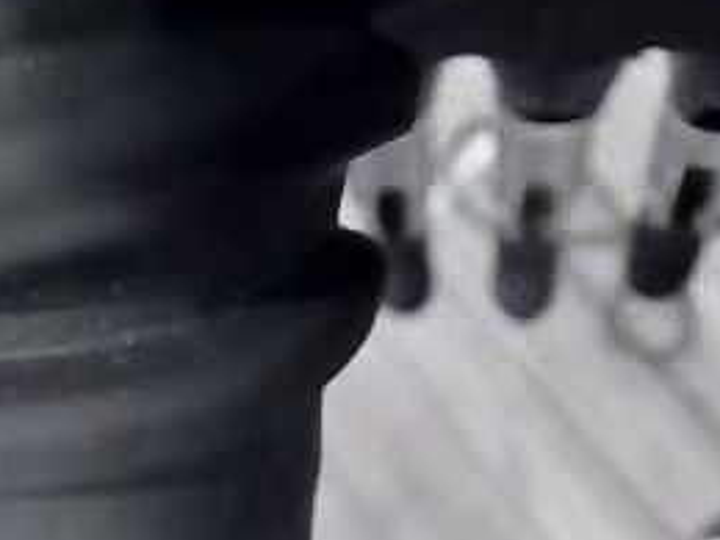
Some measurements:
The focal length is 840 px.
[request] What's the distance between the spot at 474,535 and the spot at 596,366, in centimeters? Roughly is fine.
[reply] The distance is about 15 centimeters.
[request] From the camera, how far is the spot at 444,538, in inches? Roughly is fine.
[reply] It's roughly 24 inches from the lens.
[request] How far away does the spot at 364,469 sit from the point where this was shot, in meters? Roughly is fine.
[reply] Approximately 0.64 meters.
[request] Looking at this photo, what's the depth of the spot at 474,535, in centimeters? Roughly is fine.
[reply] Maybe 59 centimeters.
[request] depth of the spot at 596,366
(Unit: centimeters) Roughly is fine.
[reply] It's about 59 centimeters away.
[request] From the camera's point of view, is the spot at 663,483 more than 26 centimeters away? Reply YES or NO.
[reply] YES.
